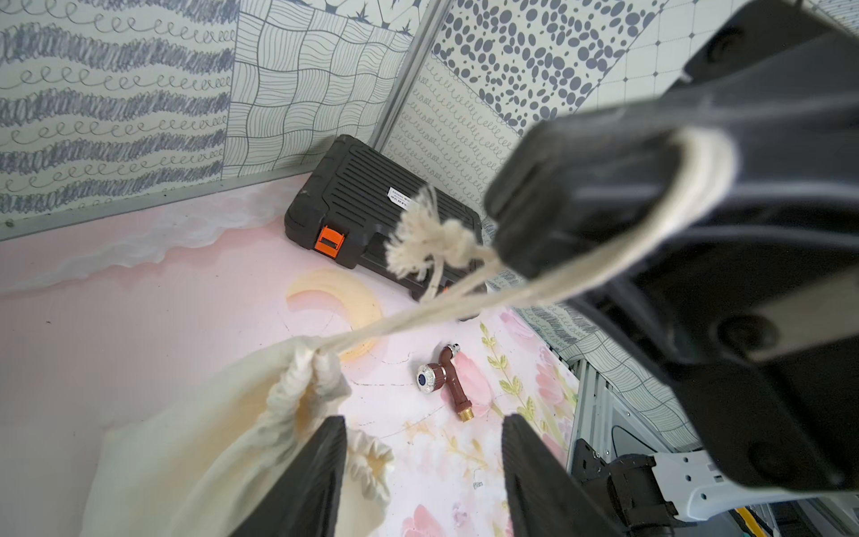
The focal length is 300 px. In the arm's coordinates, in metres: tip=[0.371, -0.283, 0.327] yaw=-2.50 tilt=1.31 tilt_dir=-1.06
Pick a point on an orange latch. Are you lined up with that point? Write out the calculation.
Orange latch: pixel (329, 241)
Spot straight below the gripper: (424, 432)
Offset right in the image ≈ -0.042 m
Offset up in the image ≈ 0.333 m
Image right, in the arm's axes = (cos(yaw), sin(yaw)) = (cos(-2.50), sin(-2.50)) = (-0.801, -0.598)
Image up, in the arm's axes = (-sin(yaw), cos(yaw)) = (0.598, -0.801)
Move = offset right × image right + offset up × image up = -0.042 × (-0.801, -0.598) + 0.333 × (0.598, -0.801) = (0.233, -0.242) m
Goal = tip + move = (0.371, -0.283) + (0.233, -0.242) = (0.604, -0.525) m
Distance to move = √(0.233² + (-0.242)²) = 0.336 m
Lined up (within 0.02 m)? 0.336 ≥ 0.02, so no
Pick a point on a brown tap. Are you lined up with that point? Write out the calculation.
Brown tap: pixel (436, 375)
Spot straight below the gripper: (424, 432)
Offset right in the image ≈ 0.161 m
Offset up in the image ≈ 0.182 m
Image right, in the arm's axes = (cos(yaw), sin(yaw)) = (cos(-2.50), sin(-2.50)) = (-0.801, -0.598)
Image up, in the arm's axes = (-sin(yaw), cos(yaw)) = (0.598, -0.801)
Move = offset right × image right + offset up × image up = 0.161 × (-0.801, -0.598) + 0.182 × (0.598, -0.801) = (-0.020, -0.242) m
Goal = tip + move = (0.371, -0.283) + (-0.020, -0.242) = (0.351, -0.525) m
Distance to move = √((-0.020)² + (-0.242)²) = 0.243 m
Lined up (within 0.02 m)? 0.243 ≥ 0.02, so no
